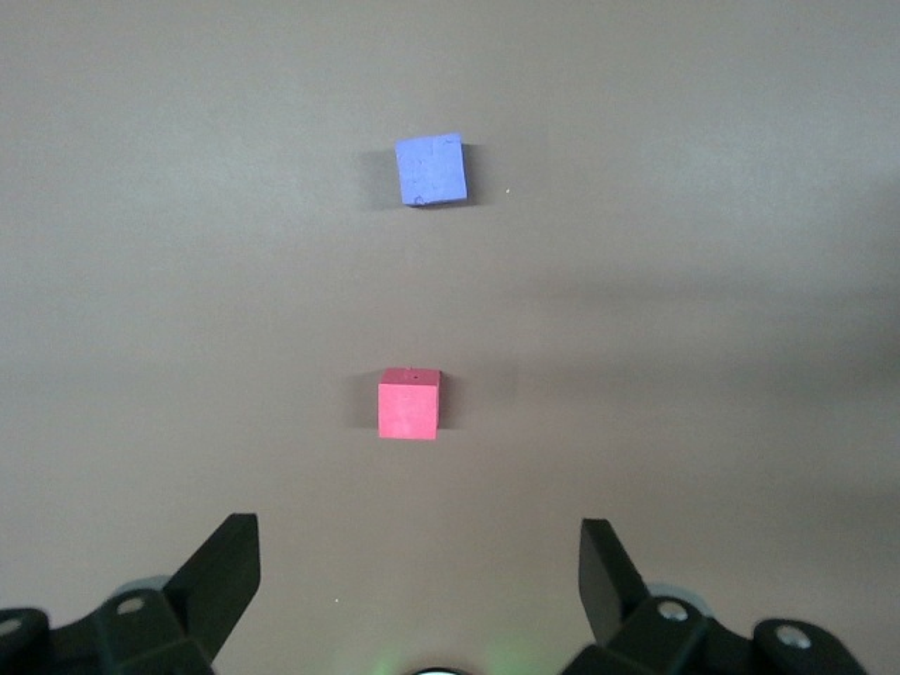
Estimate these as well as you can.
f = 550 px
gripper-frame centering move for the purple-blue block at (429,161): Left: 0.014 m / up: 0.202 m.
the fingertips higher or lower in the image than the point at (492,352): Lower.
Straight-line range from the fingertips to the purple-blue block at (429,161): 0.415 m.
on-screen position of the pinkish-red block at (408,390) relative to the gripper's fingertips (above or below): Above.
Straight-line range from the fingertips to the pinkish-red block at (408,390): 0.396 m.
